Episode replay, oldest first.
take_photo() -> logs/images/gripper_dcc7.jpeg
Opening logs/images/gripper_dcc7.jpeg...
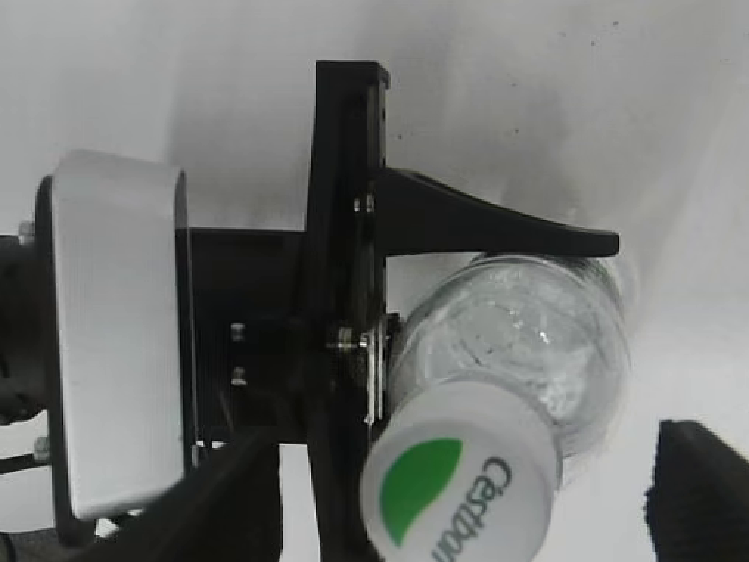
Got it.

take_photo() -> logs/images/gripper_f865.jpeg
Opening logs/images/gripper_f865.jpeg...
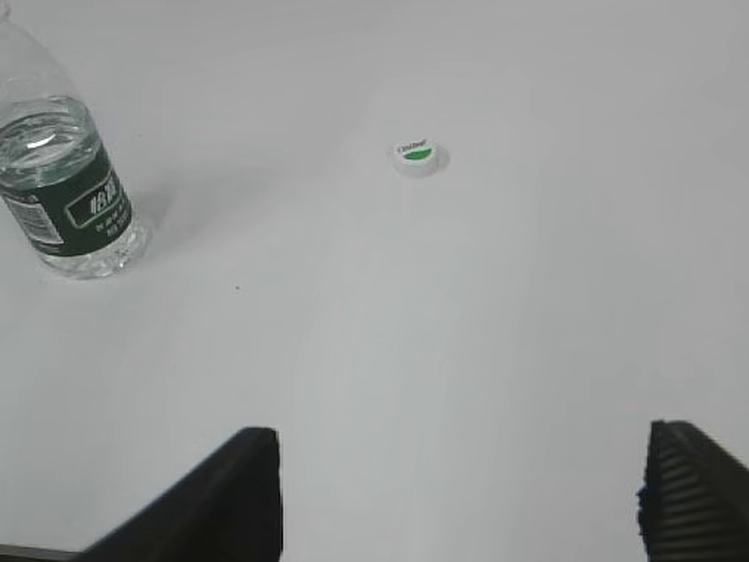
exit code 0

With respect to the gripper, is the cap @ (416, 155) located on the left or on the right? Left, no doubt.
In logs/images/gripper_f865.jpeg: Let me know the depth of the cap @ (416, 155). Somewhere near 19.8 inches.
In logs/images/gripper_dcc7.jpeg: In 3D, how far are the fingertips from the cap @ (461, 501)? 0.4 inches away.
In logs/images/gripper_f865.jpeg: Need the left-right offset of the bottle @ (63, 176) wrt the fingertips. Close to 8.1 inches left.
